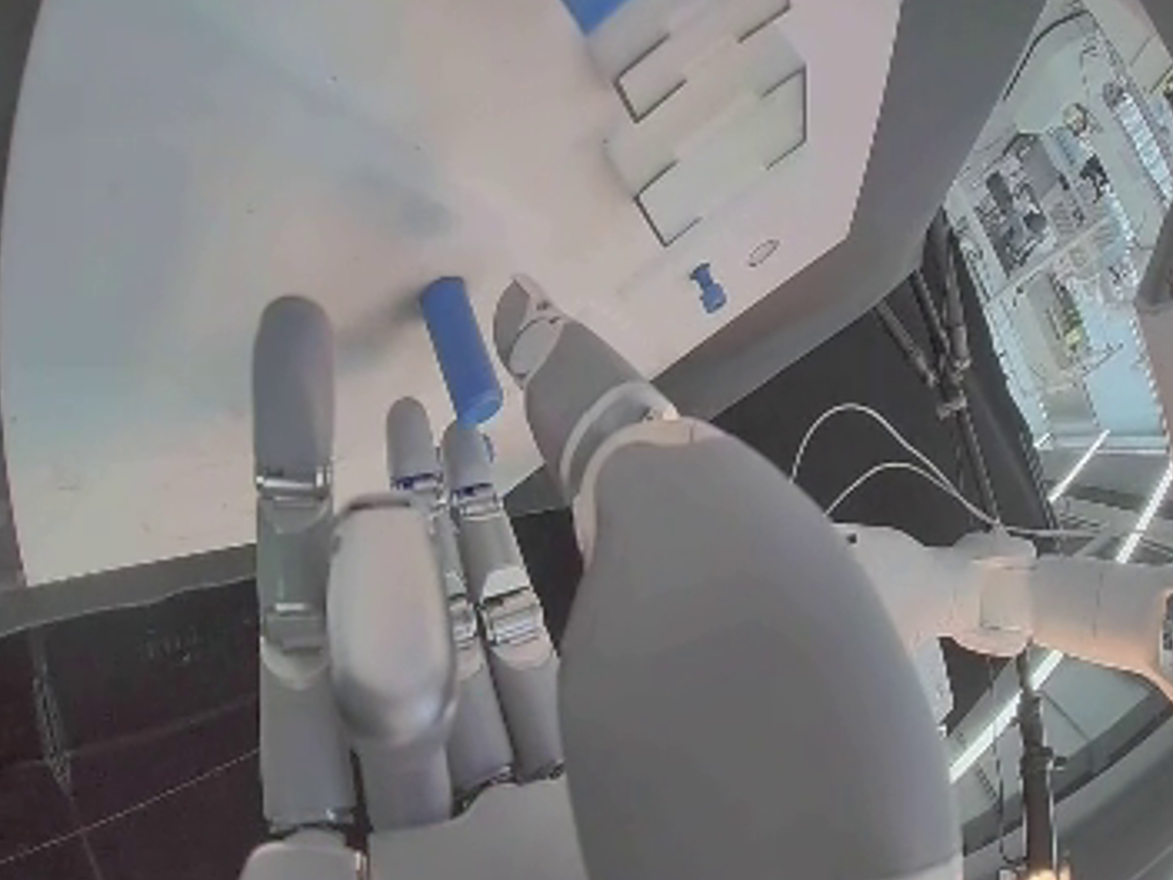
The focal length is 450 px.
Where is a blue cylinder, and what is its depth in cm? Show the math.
Location: (464, 358)
Edge pixels: (437, 280), (485, 422)
Size in pixels = √((485 - 437)² + (422 - 280)²) = 150 px
Actual size ≈ 4.4 cm
Distance from the camera = focal length · actual size / size in pixels = 450 · 4.4 / 150 = 13.2 cm
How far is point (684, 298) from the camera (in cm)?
26.5
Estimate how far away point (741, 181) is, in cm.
14.9
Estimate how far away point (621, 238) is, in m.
0.181
